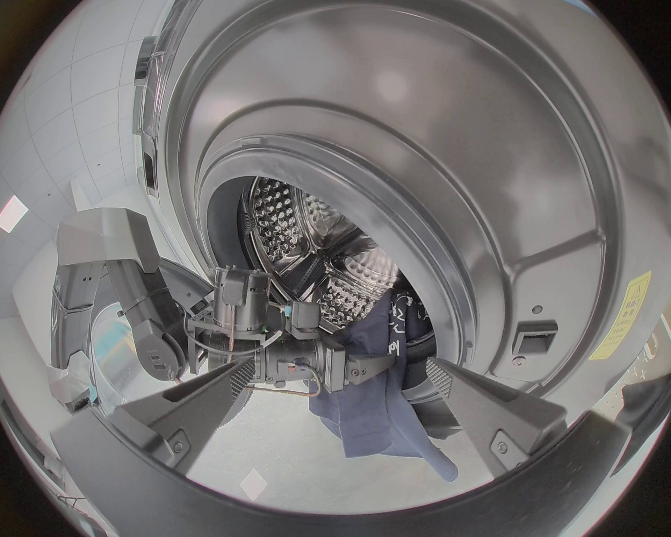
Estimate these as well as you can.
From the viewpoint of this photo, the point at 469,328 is 7.4 cm away.
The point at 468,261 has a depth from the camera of 6.0 cm.
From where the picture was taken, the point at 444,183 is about 5.1 cm away.
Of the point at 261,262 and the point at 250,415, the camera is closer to the point at 261,262.
